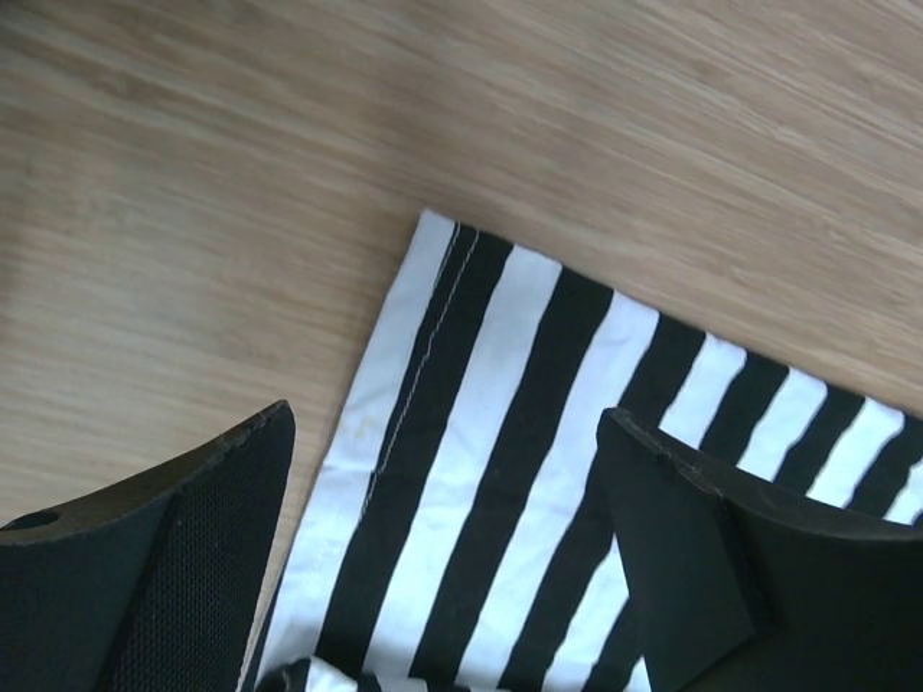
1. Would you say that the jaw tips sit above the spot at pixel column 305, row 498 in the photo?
Yes.
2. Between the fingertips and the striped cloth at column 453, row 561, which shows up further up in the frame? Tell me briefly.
The fingertips are further up in the frame.
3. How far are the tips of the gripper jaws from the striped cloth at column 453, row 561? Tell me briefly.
Looks like 8.5cm.
